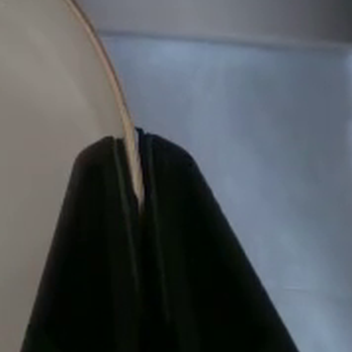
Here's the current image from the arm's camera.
The spot at (232,10) lies at roughly 67.2 centimetres from the camera.
The distance from the camera to the spot at (301,277) comes out to 72.7 centimetres.
The spot at (216,94) has a depth from the camera of 75.7 centimetres.
From the viewpoint of this photo, the spot at (325,34) is 66.7 centimetres away.
A string stretched from the spot at (216,94) to the spot at (323,216) would measure 18.0 centimetres.
